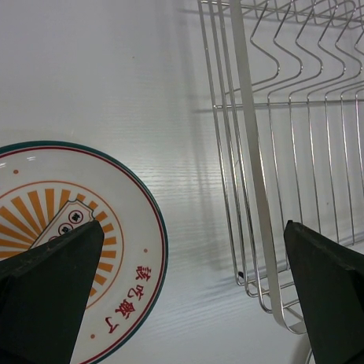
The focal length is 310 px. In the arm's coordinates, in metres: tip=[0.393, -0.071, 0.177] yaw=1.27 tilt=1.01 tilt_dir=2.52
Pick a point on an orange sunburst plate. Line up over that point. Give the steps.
Orange sunburst plate: at (45, 228)
Going straight down, the gripper lands at: (122, 217)
Error right in the picture ≈ -0.066 m
Error up in the picture ≈ -0.008 m
Picture right, in the arm's axes = (cos(yaw), sin(yaw)) = (cos(1.27), sin(1.27)) = (0.296, 0.955)
Picture up, in the arm's axes = (-sin(yaw), cos(yaw)) = (-0.955, 0.296)
Move = error right × picture right + error up × picture up = -0.066 × (0.296, 0.955) + (-0.008) × (-0.955, 0.296) = (-0.012, -0.065) m
New position = tip + move = (0.393, -0.071) + (-0.012, -0.065) = (0.381, -0.136) m
Distance to move = √((-0.012)² + (-0.065)²) = 0.066 m
Lined up before moving (within 0.02 m)? 0.066 ≥ 0.02, so no
